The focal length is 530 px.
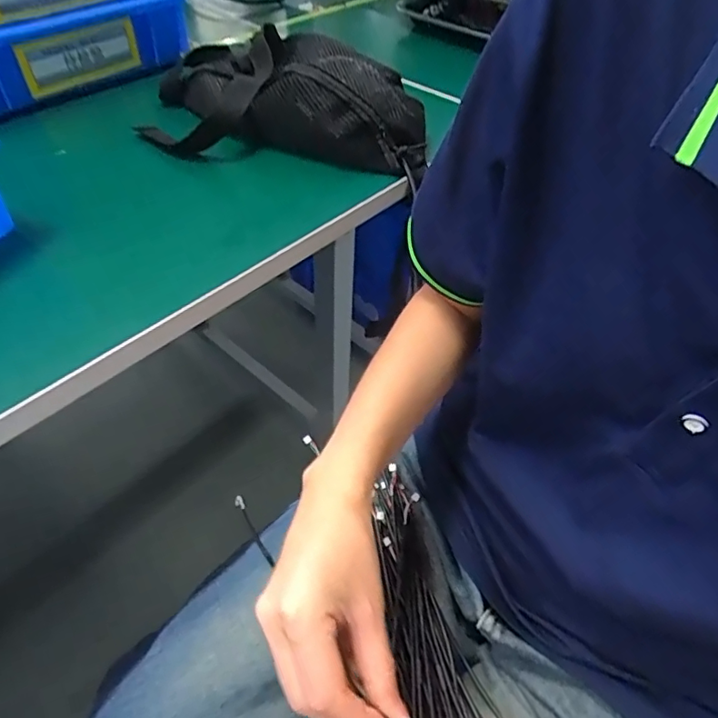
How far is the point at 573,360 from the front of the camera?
294 millimetres

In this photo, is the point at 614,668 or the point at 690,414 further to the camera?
the point at 614,668

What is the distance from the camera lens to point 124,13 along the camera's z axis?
0.574m

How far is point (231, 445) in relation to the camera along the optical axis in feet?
3.527

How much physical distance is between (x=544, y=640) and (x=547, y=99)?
13.58 inches

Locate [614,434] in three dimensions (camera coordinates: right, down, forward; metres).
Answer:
(0.144, 0.043, 0.295)

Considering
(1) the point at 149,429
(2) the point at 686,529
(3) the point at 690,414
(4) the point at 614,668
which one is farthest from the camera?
(1) the point at 149,429

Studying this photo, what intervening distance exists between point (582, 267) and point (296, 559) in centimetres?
20.8

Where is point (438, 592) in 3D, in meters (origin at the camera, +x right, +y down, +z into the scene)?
(0.066, 0.195, 0.439)

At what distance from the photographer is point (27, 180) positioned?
452 mm

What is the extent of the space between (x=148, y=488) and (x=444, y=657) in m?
0.786

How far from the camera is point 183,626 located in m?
0.447

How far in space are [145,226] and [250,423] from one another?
0.652m

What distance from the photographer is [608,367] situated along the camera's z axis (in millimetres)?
280

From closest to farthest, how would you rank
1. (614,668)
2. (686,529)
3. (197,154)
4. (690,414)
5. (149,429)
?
(690,414) < (686,529) < (614,668) < (197,154) < (149,429)

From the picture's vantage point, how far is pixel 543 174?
26.0 centimetres

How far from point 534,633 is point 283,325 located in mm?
709

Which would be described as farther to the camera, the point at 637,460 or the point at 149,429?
the point at 149,429

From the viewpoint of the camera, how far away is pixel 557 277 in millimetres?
278

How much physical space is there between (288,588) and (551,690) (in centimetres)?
24.2

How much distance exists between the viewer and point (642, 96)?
22.6 cm

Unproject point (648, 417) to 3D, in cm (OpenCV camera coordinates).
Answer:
(15.1, 3.1, 27.3)

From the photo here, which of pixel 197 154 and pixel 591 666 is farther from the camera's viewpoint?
pixel 197 154
